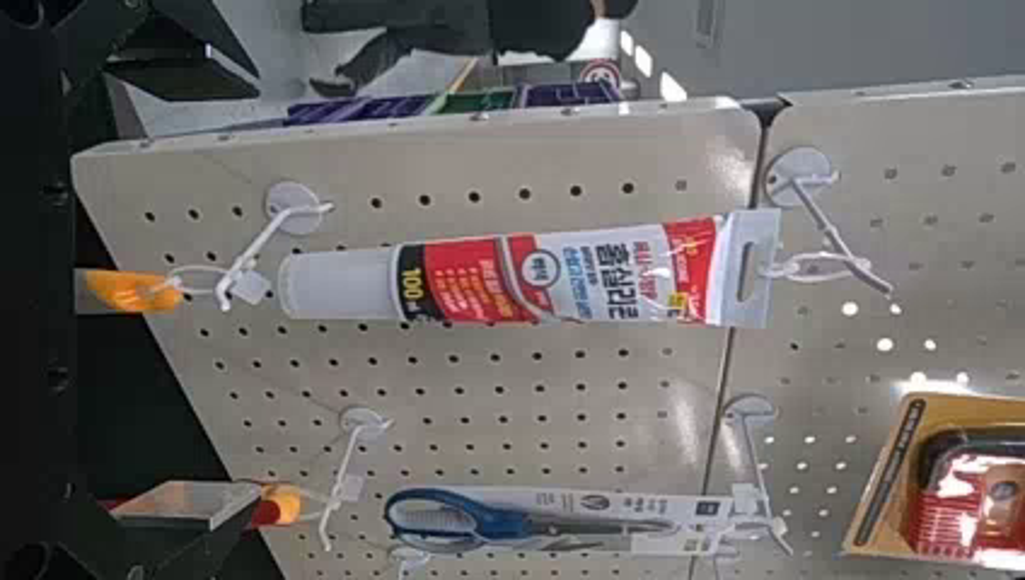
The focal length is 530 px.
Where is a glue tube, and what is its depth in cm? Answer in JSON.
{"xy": [656, 271], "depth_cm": 20.9}
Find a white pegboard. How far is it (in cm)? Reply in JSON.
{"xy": [564, 404], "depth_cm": 38.0}
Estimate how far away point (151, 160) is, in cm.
30.0
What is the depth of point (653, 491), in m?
0.427
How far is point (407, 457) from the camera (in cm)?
41.8
